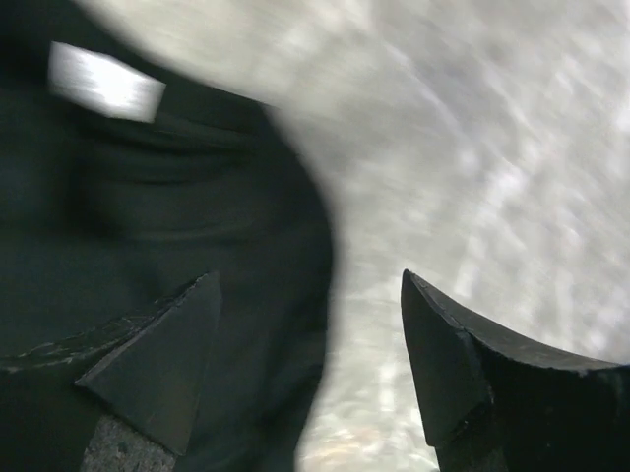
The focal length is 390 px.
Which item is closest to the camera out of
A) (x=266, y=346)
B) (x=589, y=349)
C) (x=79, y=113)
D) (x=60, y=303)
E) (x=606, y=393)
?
(x=606, y=393)

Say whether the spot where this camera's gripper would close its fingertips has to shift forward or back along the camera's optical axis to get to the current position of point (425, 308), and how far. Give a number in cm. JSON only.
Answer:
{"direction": "back", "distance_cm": 3.9}

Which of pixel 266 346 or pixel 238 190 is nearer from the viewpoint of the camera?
pixel 238 190

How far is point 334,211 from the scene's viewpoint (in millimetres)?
217

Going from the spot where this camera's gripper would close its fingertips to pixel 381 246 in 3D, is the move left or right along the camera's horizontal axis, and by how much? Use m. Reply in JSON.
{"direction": "right", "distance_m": 0.040}

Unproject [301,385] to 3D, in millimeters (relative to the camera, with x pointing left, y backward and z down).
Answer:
(14, -250, 99)

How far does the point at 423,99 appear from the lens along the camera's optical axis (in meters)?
0.207

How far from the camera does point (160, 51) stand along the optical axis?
174 mm

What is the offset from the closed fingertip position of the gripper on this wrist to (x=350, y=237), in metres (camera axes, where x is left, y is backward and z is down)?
(-0.022, -0.075, -0.016)

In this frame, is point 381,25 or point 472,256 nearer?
point 381,25

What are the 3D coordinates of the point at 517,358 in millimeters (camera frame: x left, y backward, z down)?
(-35, -69, 22)

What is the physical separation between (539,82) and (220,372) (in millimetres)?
252

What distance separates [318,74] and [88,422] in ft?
0.566

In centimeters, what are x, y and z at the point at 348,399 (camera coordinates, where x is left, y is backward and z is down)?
(-1.8, -26.4, 11.3)

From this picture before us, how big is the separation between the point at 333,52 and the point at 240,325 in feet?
0.515

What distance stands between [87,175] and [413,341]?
167mm

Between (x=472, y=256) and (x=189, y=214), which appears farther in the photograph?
(x=472, y=256)

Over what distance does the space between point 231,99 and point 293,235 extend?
0.254ft

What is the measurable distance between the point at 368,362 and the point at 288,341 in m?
0.058

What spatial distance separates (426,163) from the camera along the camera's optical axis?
0.220 meters

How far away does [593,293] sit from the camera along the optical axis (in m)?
0.281

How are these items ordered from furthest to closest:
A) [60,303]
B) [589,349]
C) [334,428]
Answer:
[589,349] > [334,428] > [60,303]

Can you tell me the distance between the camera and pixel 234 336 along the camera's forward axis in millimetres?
228

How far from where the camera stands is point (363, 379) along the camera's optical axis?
0.261 meters

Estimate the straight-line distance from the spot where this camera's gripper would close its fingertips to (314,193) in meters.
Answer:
0.074

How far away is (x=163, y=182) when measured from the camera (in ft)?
0.631

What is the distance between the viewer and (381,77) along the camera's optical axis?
0.199 metres
